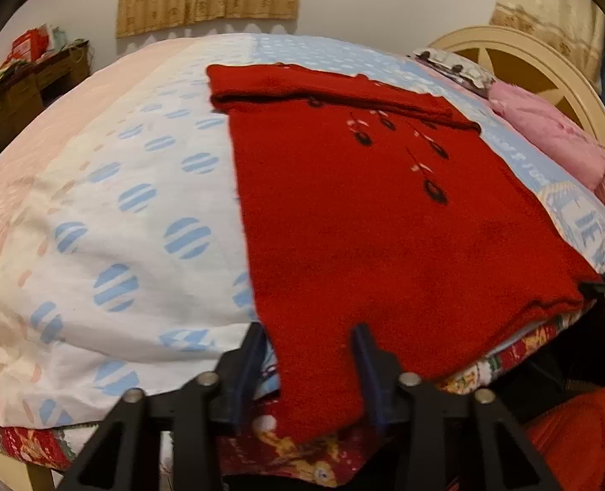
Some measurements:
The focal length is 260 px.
What's farther from the viewpoint: the pastel blue-and-white patterned quilt at [117, 214] or the point at [184, 85]?
Answer:
point at [184, 85]
Could you check if the point at [173, 106] is closer to the camera than 0.16m? Yes or no?
Answer:
No.
dist the pastel blue-and-white patterned quilt at [117, 214] to the point at [324, 278], in metres? Digits only.
Answer:
0.146
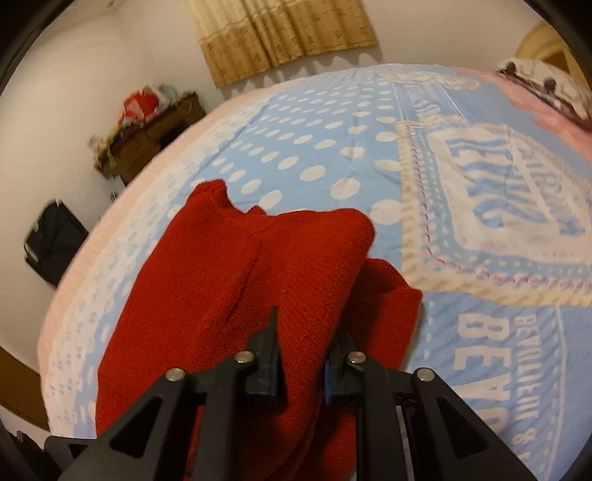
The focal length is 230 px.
What's farther from the viewpoint: the cluttered wooden cabinet at [147, 129] or the bedspread at [370, 147]?
Answer:
cluttered wooden cabinet
Could you check if the point at [385, 319] is closer to the camera than 0.2m? Yes or no?
Answer:
Yes.
dist the cluttered wooden cabinet at [147, 129] to the bedspread at [370, 147], in metres? Digits only.
Answer:
2.080
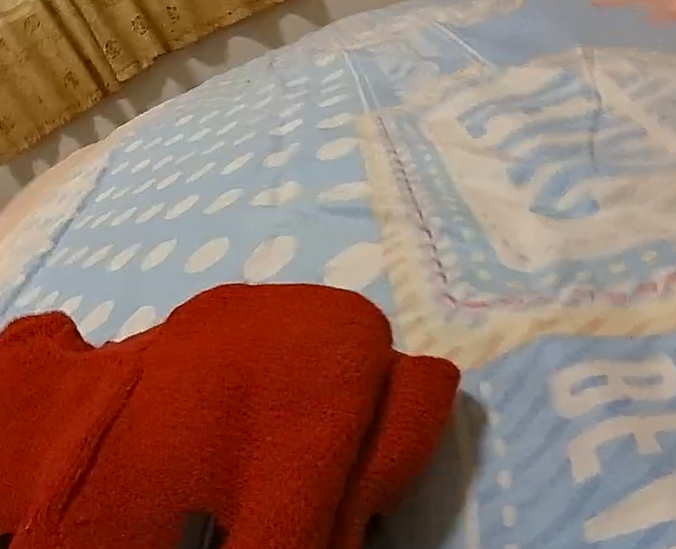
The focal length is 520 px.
What's farther from the viewpoint: the point at [297, 354] or the point at [204, 62]?
Answer:
point at [204, 62]
Could you check if the point at [375, 14] is closer to the camera than 0.66m? Yes or no?
Answer:
No.
dist the point at [297, 354] to the point at [375, 14], in metres? Digits only.
Answer:
1.055
